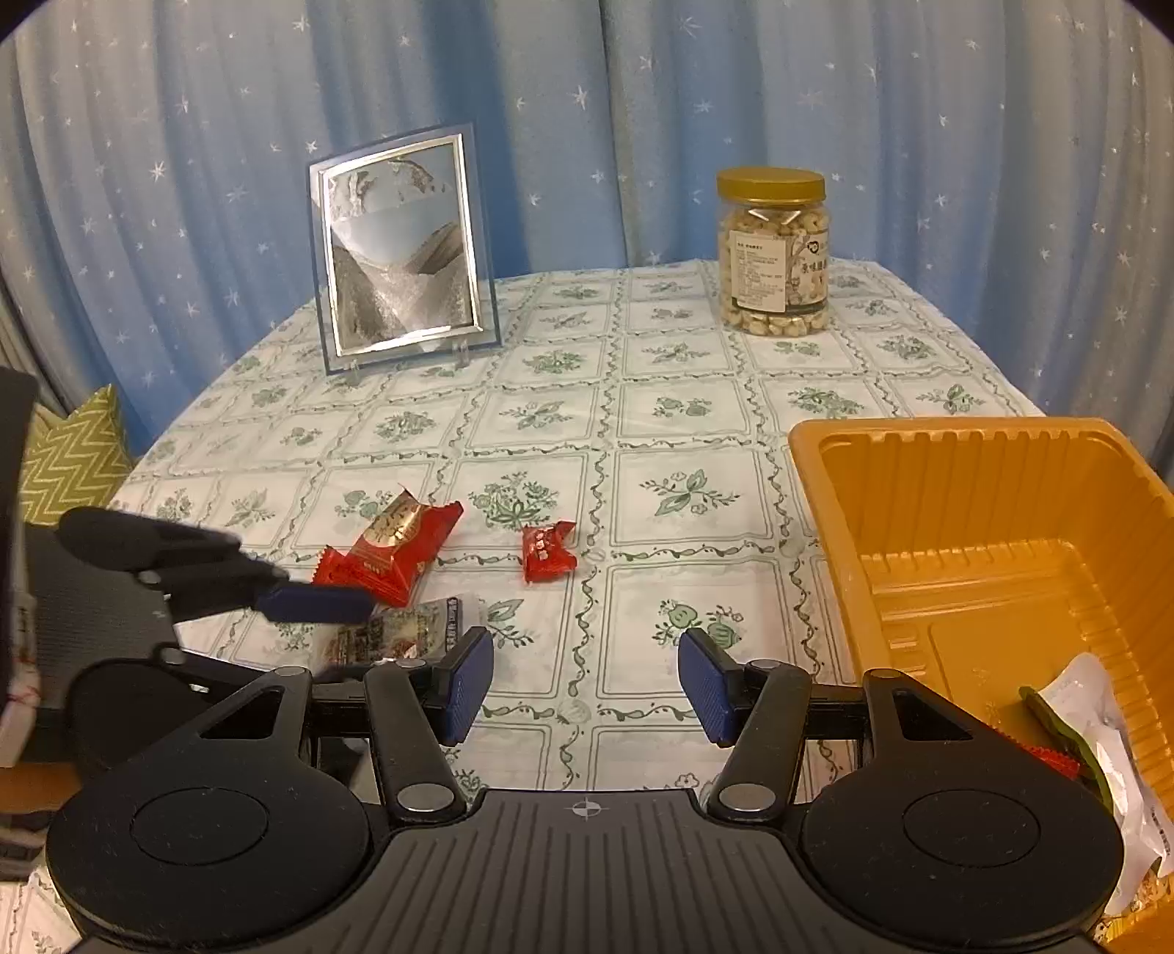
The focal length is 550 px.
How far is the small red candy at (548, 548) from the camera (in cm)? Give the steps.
Real span: about 2.5 cm
Endpoints: (548, 527), (550, 579)
Span in the image = sqrt((550 - 548)^2 + (579 - 527)^2) = 52 px
Depth = focal length * real span / span in the image = 550 * 2.5 / 52 = 26.4 cm
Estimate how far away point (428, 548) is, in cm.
27.9
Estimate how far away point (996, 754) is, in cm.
5.5
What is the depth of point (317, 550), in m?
0.304
